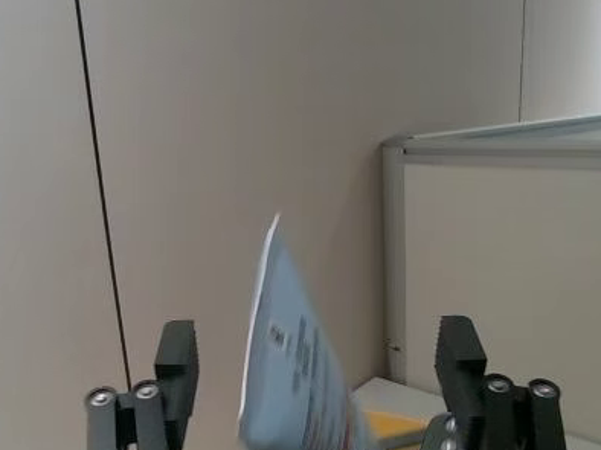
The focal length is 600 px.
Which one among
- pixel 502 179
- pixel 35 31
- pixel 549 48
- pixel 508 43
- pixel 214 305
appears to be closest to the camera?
pixel 35 31

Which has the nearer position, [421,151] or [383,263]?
[421,151]

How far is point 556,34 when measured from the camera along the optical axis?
1.22 m

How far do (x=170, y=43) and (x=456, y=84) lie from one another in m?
0.54

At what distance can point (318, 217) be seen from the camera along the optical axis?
2.383ft

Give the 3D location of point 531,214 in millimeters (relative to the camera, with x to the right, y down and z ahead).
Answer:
(262, -11, 684)

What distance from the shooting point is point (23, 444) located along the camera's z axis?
0.47m

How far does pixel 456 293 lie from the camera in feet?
2.55

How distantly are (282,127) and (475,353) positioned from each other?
0.52m

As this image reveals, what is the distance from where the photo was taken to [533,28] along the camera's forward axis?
1134 mm

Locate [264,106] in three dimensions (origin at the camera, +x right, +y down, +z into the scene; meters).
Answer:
(-0.037, -0.122, 0.633)

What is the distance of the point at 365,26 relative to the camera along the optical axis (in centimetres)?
74.5

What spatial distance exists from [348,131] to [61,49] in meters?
0.38

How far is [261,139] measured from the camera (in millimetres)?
636

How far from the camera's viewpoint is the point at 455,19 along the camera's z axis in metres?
0.91

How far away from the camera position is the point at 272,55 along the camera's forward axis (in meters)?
0.63

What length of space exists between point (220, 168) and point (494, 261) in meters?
0.36

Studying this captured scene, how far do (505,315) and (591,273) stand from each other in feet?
0.39

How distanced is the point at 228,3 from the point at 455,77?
18.41 inches

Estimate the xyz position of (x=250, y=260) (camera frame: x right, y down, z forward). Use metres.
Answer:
(-0.054, 0.039, 0.649)

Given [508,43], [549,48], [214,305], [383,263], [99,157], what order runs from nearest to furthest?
[99,157] < [214,305] < [383,263] < [508,43] < [549,48]

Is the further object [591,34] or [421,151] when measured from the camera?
[591,34]

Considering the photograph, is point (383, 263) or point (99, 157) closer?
point (99, 157)
